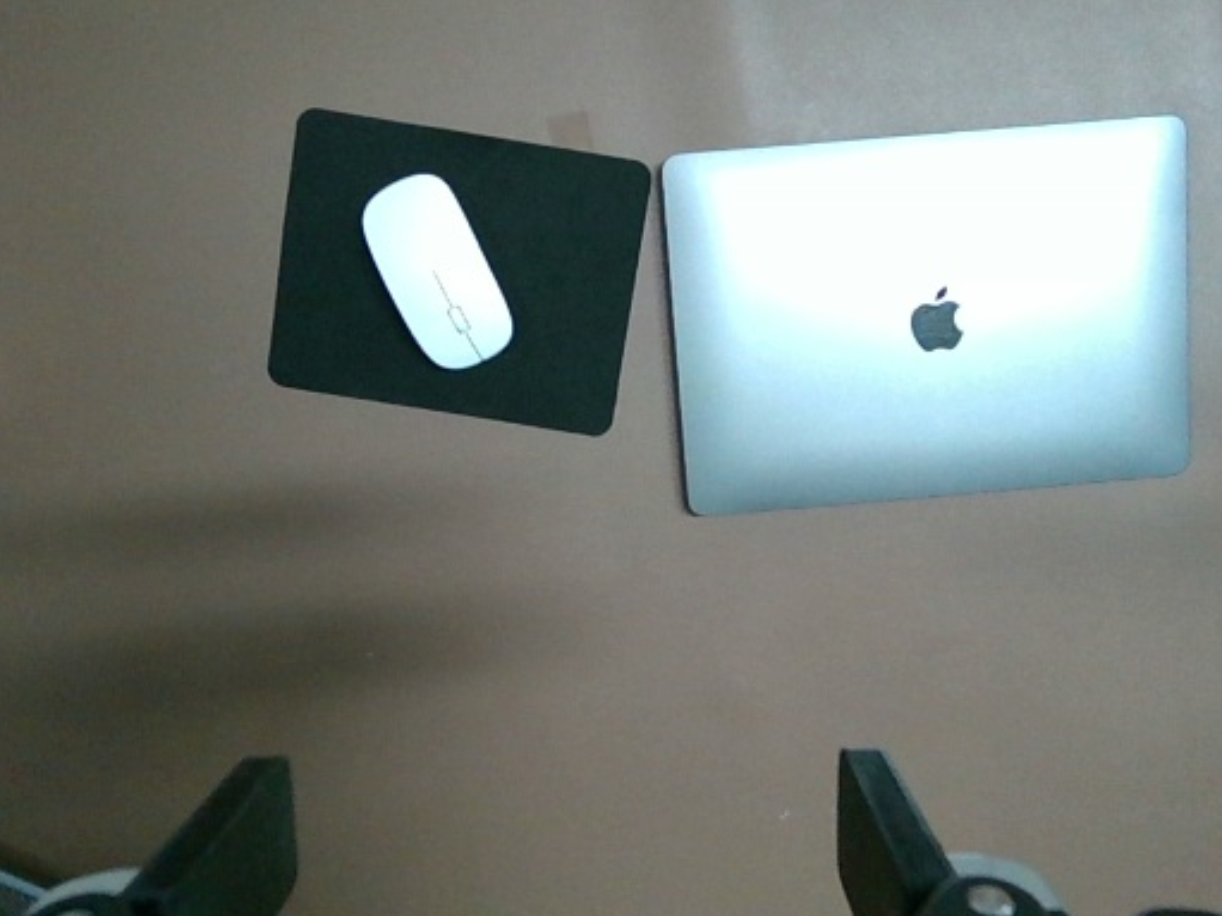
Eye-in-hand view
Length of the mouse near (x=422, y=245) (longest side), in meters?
0.112 meters

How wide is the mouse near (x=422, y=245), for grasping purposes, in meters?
0.058 meters

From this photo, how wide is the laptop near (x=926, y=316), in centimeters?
20.8 centimeters

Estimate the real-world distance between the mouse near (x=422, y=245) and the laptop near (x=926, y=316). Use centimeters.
29.3 centimeters

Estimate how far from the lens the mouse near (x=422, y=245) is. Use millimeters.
517 millimeters

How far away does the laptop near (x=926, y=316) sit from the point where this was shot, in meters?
0.541 meters

